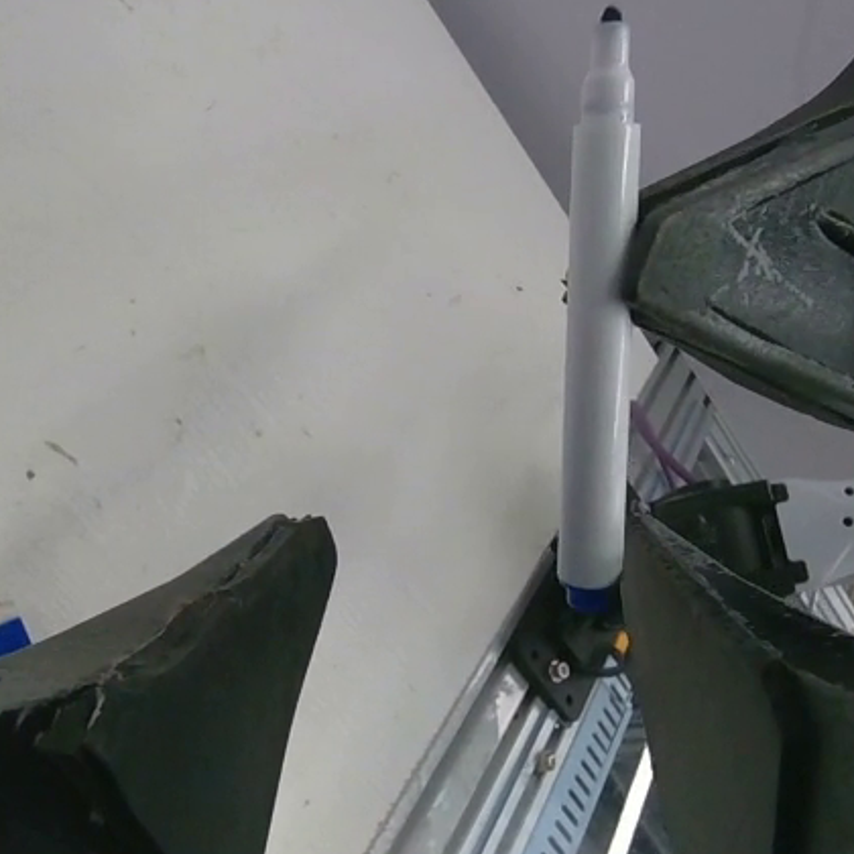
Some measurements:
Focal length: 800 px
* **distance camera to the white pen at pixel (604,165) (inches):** 4
